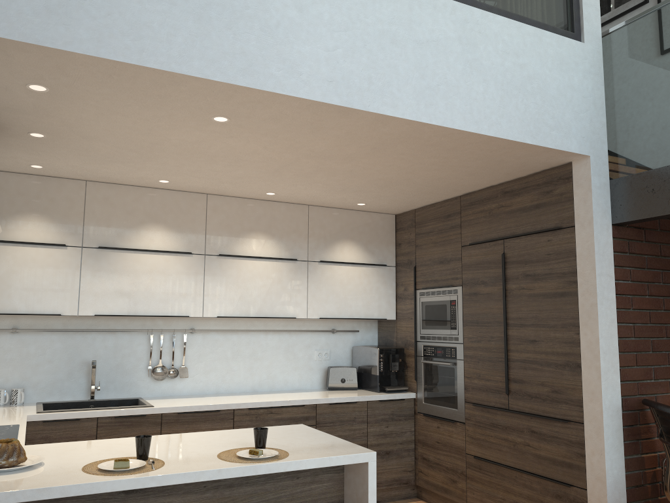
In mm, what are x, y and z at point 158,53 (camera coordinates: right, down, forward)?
(-702, -785, 2301)

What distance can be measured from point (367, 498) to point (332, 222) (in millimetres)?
2767

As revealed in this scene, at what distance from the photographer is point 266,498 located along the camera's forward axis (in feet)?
8.31

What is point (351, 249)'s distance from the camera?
500cm

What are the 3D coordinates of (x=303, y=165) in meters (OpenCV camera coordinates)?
(-0.20, -0.54, 3.66)

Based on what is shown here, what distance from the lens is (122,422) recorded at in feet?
12.4

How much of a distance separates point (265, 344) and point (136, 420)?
1.33 metres

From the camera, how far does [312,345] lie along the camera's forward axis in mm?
5082

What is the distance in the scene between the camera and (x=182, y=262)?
4.33 meters

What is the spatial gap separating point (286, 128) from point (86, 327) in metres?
2.37

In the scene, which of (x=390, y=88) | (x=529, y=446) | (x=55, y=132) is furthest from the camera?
(x=529, y=446)

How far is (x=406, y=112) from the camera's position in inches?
112

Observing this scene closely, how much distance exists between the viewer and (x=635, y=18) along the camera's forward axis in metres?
3.43

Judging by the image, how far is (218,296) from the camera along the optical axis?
442 centimetres

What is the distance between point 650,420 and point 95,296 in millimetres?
3633

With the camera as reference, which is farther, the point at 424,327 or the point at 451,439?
the point at 424,327

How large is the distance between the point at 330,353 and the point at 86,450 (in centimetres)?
281

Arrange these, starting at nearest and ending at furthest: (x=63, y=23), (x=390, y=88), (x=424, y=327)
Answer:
(x=63, y=23) < (x=390, y=88) < (x=424, y=327)

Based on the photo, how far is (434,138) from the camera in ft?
10.2

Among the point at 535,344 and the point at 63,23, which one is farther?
the point at 535,344

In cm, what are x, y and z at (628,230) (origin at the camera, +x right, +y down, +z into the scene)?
(177, -13, 350)

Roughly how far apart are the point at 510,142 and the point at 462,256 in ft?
4.46

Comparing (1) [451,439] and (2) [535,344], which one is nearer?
(2) [535,344]
